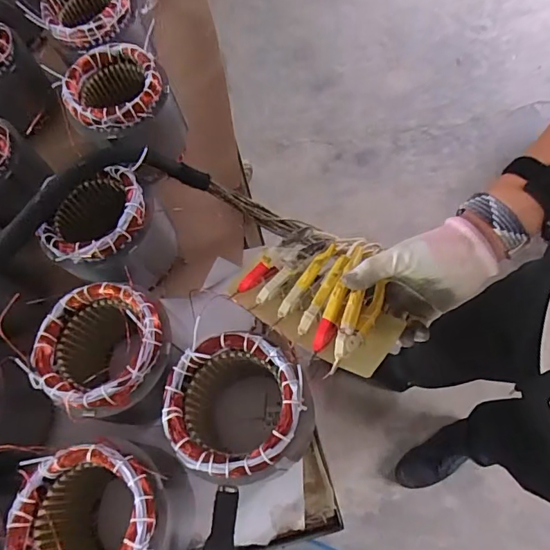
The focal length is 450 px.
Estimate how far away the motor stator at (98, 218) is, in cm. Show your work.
Endpoints: (82, 178), (154, 286)
True span ≈ 17.9 cm
Span in pixels = √((154 - 82)² + (286 - 178)²) = 130 px
Distance = focal length × true span / span in pixels = 450 × 17.9 / 130 = 62.0 cm
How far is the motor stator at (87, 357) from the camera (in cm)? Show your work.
Endpoints: (30, 354), (168, 354)
True span ≈ 17.1 cm
Span in pixels = 168 - 30 = 138 px
Distance = focal length × true span / span in pixels = 450 × 17.1 / 138 = 55.8 cm
